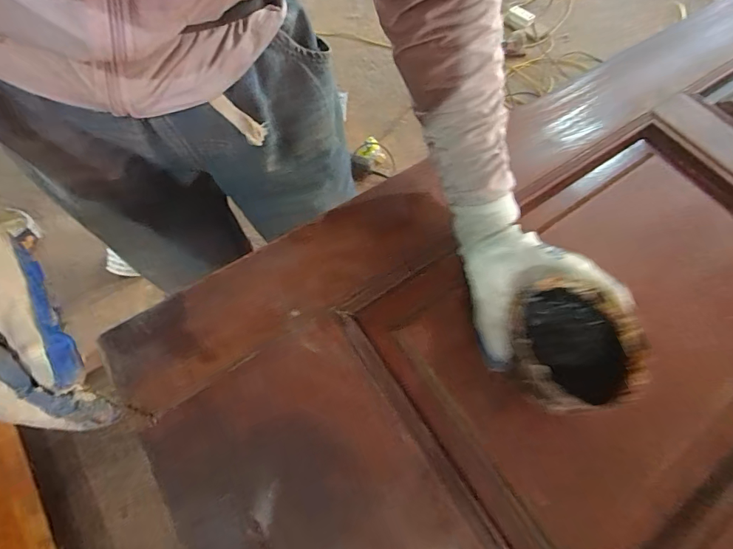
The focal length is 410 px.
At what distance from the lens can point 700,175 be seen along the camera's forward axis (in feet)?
1.47

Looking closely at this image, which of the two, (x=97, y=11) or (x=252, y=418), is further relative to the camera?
(x=252, y=418)

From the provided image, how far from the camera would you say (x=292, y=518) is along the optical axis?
31.2 cm

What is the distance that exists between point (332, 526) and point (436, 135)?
313 mm

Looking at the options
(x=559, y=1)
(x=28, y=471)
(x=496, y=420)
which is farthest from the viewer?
(x=559, y=1)

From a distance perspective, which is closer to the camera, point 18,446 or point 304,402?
point 304,402

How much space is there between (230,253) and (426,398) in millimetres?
451

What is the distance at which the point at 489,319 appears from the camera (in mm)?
319

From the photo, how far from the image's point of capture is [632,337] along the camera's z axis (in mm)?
278

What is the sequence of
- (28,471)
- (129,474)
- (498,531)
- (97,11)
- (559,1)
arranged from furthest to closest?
(559,1) > (129,474) > (28,471) > (498,531) > (97,11)

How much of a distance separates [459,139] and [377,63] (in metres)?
1.62

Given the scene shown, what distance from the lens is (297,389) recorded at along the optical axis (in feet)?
1.14

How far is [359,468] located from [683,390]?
0.954 feet

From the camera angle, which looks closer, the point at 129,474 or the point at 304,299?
the point at 304,299

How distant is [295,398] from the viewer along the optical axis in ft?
1.13

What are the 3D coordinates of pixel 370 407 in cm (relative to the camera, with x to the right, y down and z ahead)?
(0.4, 10.7, 34.4)

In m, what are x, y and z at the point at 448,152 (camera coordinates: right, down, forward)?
(0.070, -0.104, 0.341)

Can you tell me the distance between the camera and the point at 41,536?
2.898ft

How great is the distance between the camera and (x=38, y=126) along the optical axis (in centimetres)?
37.5

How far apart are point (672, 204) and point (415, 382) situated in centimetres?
34.6

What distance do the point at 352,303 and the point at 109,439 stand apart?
38.85 inches

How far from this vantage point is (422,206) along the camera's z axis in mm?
409

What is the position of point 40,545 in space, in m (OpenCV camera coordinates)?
(-0.631, 0.525, 0.876)
